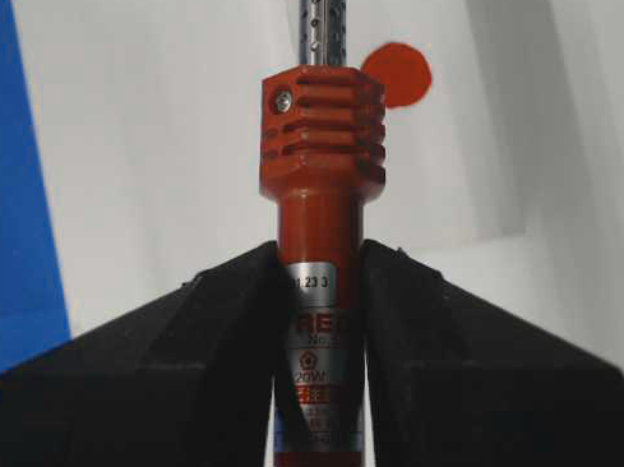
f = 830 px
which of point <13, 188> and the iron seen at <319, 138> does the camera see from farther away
point <13, 188>
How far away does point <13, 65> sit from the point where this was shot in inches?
10.8 inches
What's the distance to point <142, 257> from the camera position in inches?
10.2 inches
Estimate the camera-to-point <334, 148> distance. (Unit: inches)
5.9 inches
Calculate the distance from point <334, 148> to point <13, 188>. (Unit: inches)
6.2 inches
